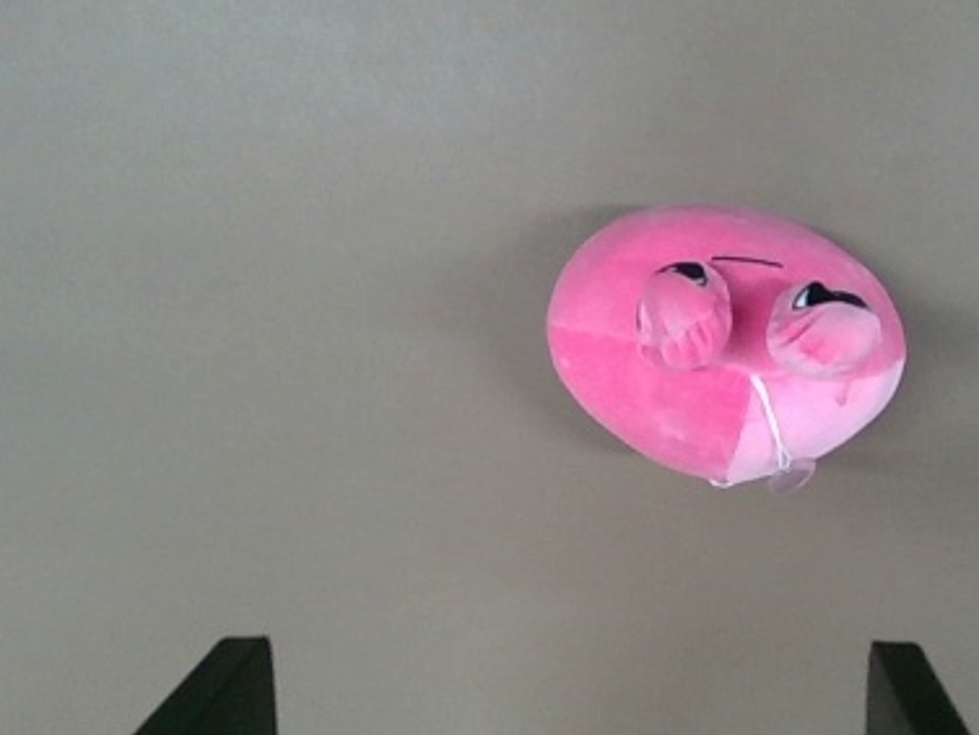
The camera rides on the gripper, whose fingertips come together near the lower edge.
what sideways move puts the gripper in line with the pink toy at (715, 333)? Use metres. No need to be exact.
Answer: right by 0.05 metres
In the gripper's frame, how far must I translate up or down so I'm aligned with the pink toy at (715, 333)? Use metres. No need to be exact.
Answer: up by 0.03 metres
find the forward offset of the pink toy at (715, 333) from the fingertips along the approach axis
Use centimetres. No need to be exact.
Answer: 29 centimetres
